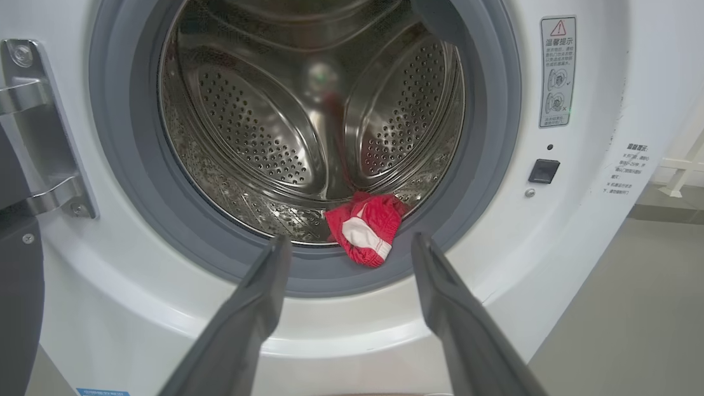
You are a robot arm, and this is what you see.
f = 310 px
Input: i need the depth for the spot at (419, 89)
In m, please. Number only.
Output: 0.495
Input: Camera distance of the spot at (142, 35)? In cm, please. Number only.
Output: 19.5
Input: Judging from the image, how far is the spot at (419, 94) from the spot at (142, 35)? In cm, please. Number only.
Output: 39.6
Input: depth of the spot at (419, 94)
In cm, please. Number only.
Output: 49.7
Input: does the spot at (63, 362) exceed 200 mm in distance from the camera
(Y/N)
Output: Y
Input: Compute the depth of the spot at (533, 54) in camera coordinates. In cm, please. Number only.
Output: 21.9
